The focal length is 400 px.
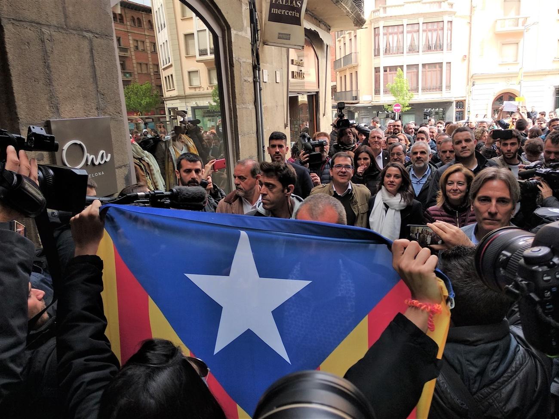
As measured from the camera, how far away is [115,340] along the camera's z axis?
1637 mm

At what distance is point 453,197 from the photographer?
3.18m

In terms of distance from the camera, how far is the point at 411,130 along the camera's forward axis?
34.8 feet

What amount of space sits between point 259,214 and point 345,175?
96cm

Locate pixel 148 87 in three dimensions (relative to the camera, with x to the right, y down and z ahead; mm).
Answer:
(-1632, -1523, 5031)

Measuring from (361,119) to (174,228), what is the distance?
41638 millimetres

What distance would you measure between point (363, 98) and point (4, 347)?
41361mm

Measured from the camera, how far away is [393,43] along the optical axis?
38156 millimetres

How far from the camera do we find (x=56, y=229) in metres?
2.04

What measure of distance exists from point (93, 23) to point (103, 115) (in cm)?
73

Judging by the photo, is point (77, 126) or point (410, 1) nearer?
point (77, 126)

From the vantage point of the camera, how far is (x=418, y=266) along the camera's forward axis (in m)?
1.18

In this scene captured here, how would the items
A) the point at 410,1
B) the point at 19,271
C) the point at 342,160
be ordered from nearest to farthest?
the point at 19,271 < the point at 342,160 < the point at 410,1

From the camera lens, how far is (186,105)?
5398 millimetres

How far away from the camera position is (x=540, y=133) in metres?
7.24

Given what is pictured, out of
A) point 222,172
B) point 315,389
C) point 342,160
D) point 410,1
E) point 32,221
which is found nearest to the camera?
point 315,389

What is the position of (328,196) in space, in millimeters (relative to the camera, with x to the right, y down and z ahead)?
(289, -76, 2391)

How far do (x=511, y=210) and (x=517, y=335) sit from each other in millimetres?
1230

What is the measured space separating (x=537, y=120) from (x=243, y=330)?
14425 mm

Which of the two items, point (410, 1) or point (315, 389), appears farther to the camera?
point (410, 1)

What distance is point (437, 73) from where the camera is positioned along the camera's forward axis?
38156 mm

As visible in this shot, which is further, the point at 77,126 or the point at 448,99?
the point at 448,99

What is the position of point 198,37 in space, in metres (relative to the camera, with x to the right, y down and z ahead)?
(-1.09, -2.32, 5.45)
